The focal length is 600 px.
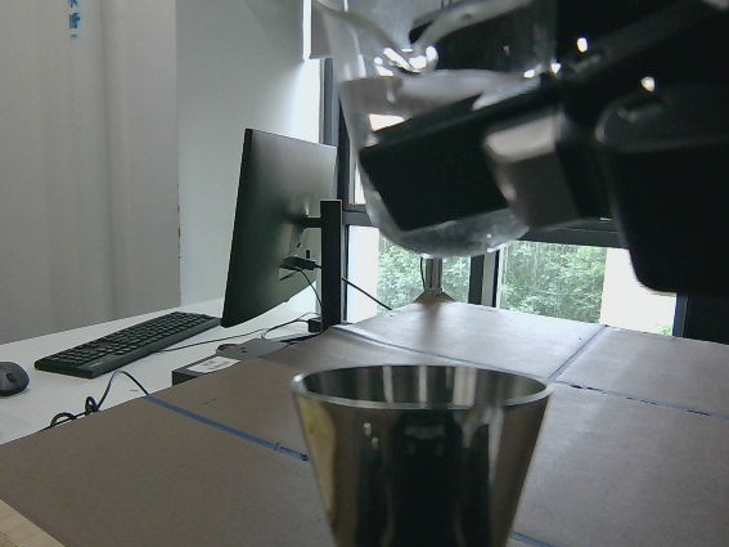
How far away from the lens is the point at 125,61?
235.5 centimetres

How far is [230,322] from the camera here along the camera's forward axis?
0.966m

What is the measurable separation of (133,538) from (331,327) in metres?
0.665

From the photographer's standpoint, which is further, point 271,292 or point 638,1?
point 271,292

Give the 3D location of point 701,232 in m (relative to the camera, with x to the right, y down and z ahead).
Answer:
(0.043, -0.005, 0.077)

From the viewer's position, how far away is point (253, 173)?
0.928 m

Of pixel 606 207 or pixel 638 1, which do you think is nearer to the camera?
pixel 606 207

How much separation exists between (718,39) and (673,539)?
1.733ft

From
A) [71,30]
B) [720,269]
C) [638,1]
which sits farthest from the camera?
[71,30]

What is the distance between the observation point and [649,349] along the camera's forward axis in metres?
1.056

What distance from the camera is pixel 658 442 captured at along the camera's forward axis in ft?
2.236

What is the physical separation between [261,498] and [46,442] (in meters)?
0.258

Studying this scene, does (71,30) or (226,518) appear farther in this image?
(71,30)

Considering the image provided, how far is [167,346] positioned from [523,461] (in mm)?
1174

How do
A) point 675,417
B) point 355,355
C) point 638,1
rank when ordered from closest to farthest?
point 638,1 < point 675,417 < point 355,355

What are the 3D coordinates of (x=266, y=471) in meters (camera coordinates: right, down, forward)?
(-0.095, 0.193, 0.582)

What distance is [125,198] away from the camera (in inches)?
96.27

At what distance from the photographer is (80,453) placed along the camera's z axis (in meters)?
0.602

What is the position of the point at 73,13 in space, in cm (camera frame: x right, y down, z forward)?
(-111.0, -99.3, 227.9)

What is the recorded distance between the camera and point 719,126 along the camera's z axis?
0.229 ft

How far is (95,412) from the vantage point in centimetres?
75.8

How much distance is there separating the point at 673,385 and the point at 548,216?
894 mm

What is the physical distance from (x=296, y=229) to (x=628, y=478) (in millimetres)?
744
